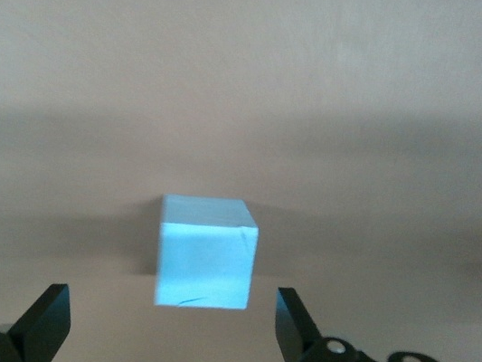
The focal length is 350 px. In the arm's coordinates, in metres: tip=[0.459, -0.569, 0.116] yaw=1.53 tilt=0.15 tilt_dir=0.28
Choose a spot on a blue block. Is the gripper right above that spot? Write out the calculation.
Blue block: pixel (209, 234)
Where the gripper would land: (174, 262)
Error right in the picture ≈ 0.021 m
Error up in the picture ≈ 0.017 m
Picture right, in the arm's axes = (cos(yaw), sin(yaw)) = (cos(1.53), sin(1.53)) = (0.041, 0.999)
Picture up, in the arm's axes = (-sin(yaw), cos(yaw)) = (-0.999, 0.041)
Move = error right · picture right + error up · picture up = 0.021 · (0.041, 0.999) + 0.017 · (-0.999, 0.041) = (-0.016, 0.022) m
Target = tip + move = (0.459, -0.569) + (-0.016, 0.022) = (0.443, -0.547) m
Length of the move = √((-0.016)² + 0.022²) = 0.027 m
Lined up (within 0.02 m)? 0.027 ≥ 0.02, so no
